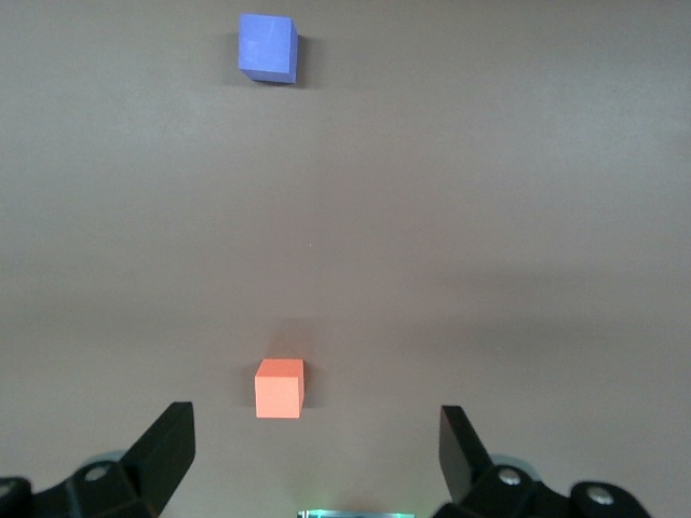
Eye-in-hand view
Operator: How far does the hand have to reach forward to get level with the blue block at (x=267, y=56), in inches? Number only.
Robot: 14.0
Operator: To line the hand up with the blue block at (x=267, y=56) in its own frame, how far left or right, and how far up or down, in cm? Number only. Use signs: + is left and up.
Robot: (+8.1, +25.9)
